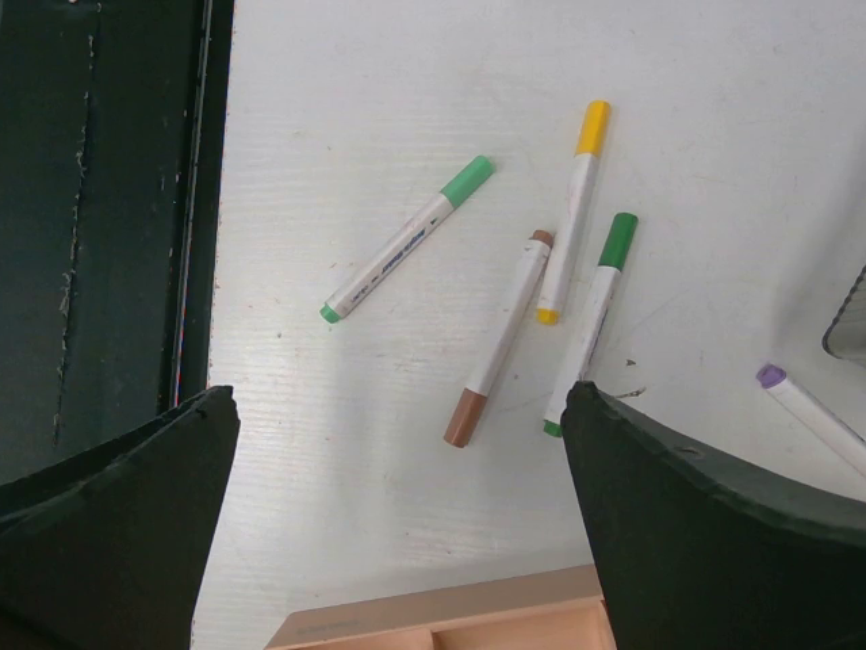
<question>If this shot were printed on clear film and looked at from the front, would the green marker seen at (x=468, y=179) appear on the right or left of the purple marker seen at (x=843, y=440)?</question>
<answer>left</answer>
<question>Would a gripper entering from the left border of the photo reach the purple marker seen at (x=843, y=440) sooner than one entering from the right border?</question>
<answer>no</answer>
<question>Turn the image a quarter turn counterclockwise. Which of the green marker seen at (x=468, y=179) or the purple marker seen at (x=843, y=440) would then be further left?</question>
<answer>the green marker</answer>
